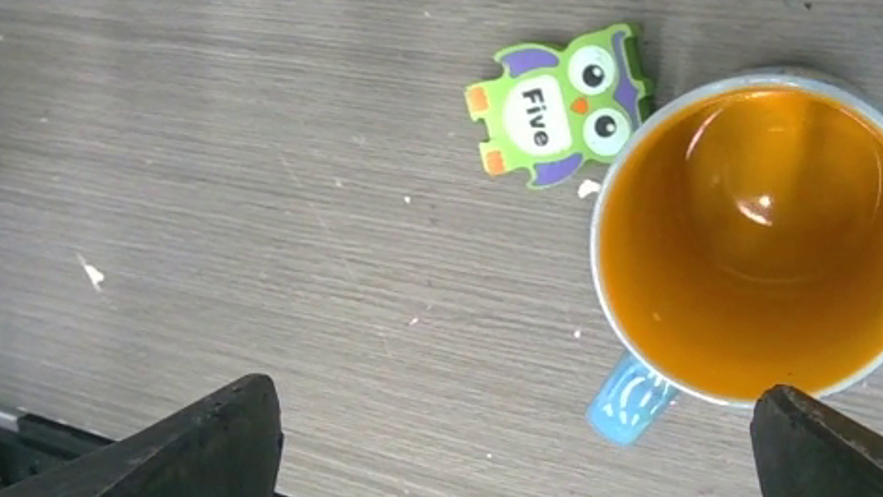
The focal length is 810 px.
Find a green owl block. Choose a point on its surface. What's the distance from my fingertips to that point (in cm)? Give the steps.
Where the fingertips would meet: pixel (513, 397), depth: about 14.9 cm
Green owl block: pixel (565, 105), depth: about 30.5 cm
Ahead = object depth - fingertip depth = 30.5 - 14.9 = 15.6 cm
Right of the fingertips: about 1.6 cm
Down from the fingertips: about -9.1 cm
Straight-line distance = sqrt(ahead^2 + right^2 + down^2) = sqrt(15.6^2 + 1.6^2 + (-9.1)^2) = 18.1 cm
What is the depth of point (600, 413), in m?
0.25
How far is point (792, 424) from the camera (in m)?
0.13
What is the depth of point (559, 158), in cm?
31.2
